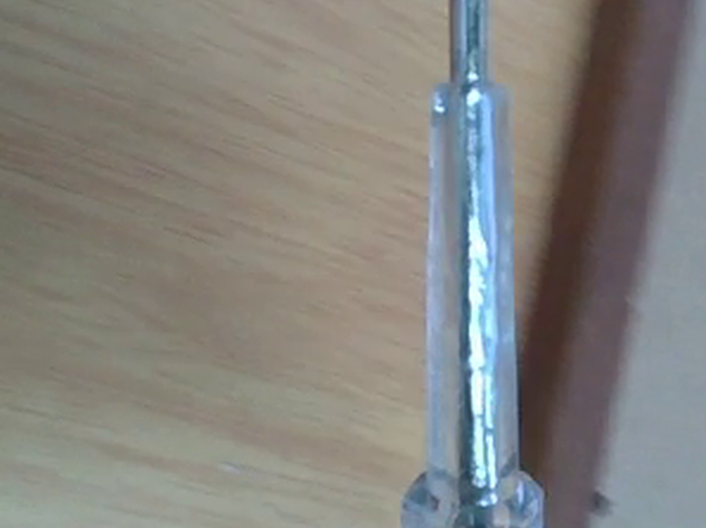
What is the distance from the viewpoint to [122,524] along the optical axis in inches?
5.89

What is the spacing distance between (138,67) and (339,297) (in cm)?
5.0

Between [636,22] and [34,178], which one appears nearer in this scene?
[34,178]

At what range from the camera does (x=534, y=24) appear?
0.19m

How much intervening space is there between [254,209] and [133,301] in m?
0.03

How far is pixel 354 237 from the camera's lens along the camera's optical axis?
0.17 metres

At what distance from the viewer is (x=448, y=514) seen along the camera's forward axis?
0.270 ft

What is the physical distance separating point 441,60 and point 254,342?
0.209ft

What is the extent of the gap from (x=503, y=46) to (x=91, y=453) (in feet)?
0.35

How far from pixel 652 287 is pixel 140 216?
113 millimetres

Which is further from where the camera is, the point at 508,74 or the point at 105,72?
the point at 508,74

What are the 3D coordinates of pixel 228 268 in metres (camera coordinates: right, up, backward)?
(-0.020, -0.001, -0.157)

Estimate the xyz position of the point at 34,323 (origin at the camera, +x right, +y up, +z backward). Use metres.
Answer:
(-0.047, -0.009, -0.144)

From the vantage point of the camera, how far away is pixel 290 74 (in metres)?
0.16

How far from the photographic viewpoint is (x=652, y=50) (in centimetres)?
20.0

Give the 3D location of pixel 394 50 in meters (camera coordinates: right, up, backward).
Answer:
(0.008, 0.039, -0.171)

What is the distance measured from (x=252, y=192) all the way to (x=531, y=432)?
7.4cm

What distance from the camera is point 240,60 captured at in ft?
0.52

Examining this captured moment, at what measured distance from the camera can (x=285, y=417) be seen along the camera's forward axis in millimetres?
162

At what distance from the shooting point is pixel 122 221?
0.15m
